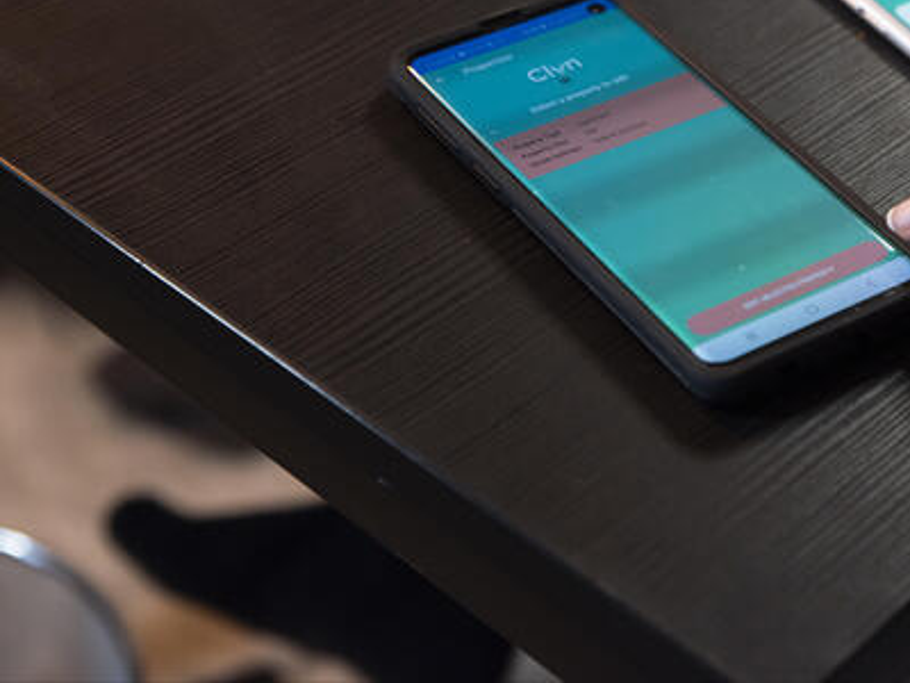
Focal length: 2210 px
> Judging by the image, how wide do you think the black phone case is? Give it in centimeters. Roughly is fine.
7 centimetres
> Can u tell how long the black smartphone is
Give it in centimeters. Roughly is fine.
15 centimetres
> How wide is the black smartphone, for grasping purposes? Give it in centimeters. Roughly is fine.
7 centimetres
> Tell me how long the black phone case is, end to end. Give it in centimeters. Roughly is fine.
15 centimetres
